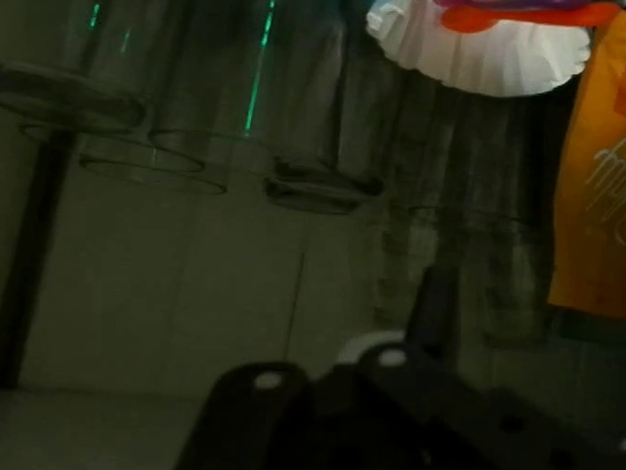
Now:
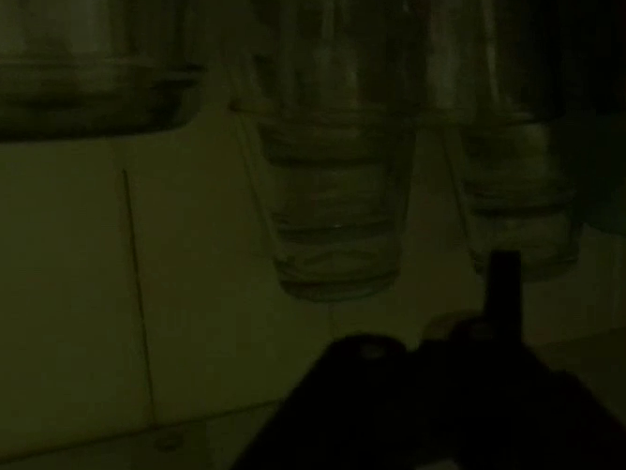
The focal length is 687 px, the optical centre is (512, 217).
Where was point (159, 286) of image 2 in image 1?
[302, 318]
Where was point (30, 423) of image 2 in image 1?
[213, 382]
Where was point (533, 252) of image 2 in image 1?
[519, 332]
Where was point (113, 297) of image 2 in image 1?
[278, 319]
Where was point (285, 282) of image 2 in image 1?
[375, 321]
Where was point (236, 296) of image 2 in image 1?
[341, 335]
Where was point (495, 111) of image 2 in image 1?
[503, 219]
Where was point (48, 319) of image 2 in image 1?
[242, 323]
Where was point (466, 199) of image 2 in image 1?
[484, 298]
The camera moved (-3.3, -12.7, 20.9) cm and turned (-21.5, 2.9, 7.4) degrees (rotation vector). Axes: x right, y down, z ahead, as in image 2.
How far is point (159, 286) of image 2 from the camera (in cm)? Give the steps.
Match in image 1: (302, 318)
Lens distortion: small
Without the rotation = (302, 318) rotated by (21.5, -2.9, -7.4) degrees = (259, 87)
Shift in y = 87 − 286 = -199 px
Pixels from centre = 87 − 217 = -130 px
Depth = (focal length × move down − pixels from centre × move ahead) / shift = (687 × (-12.7) − (-130) × 20.9) / (-199) = (-8724.9 − (-2717)) / (-199) = -6007.9 / (-199) = 30.2 cm
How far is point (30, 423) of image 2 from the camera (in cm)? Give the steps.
Match in image 1: (213, 382)
Lens distortion: small
Without the rotation = (213, 382) rotated by (21.5, -2.9, -7.4) degrees = (187, 161)
Shift in y = 161 − 423 = -262 px
Pixels from centre = 161 − 217 = -56 px
Depth = (focal length × move down − pixels from centre × move ahead) / shift = (687 × (-12.7) − (-56) × 20.9) / (-262) = (-8724.9 − (-1170.4)) / (-262) = -7554.5 / (-262) = 28.8 cm
